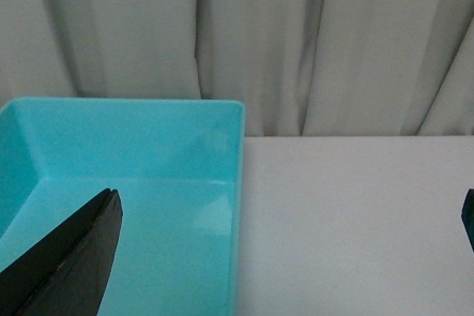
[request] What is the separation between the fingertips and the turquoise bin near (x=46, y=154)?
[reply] 43.3 centimetres.
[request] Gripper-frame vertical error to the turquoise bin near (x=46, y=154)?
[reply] Down: 21.4 centimetres.
